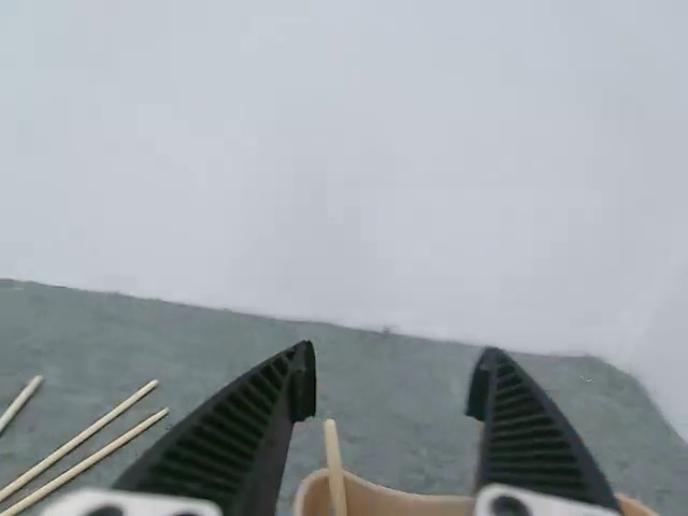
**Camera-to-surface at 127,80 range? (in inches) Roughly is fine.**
18 inches

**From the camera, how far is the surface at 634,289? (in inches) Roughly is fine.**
23 inches

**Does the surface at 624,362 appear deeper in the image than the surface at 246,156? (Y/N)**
Y

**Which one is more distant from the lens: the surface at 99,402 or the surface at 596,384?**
The surface at 596,384

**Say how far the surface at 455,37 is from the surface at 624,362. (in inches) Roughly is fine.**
18 inches

